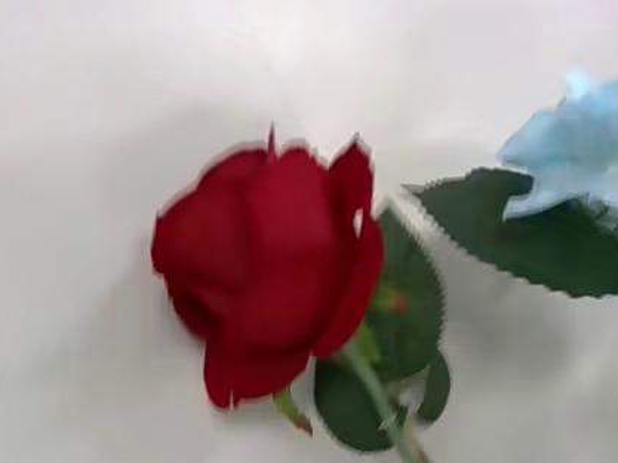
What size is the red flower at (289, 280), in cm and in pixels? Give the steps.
Actual span ~ 7.0 cm
Endpoints: (235, 151), (322, 356)
Span in pixels = sqrt((322 - 235)**2 + (356 - 151)**2) = 223 px
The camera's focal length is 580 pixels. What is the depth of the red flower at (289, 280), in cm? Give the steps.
Depth = focal length * actual span / span in pixels = 580 * 7.0 / 223 = 18.2 cm
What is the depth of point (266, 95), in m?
0.26
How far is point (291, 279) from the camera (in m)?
0.17
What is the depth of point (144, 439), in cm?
20.4
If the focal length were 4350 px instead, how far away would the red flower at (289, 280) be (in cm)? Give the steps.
Depth = focal length * actual span / span in pixels = 4350 * 7.0 / 223 = 136.5 cm
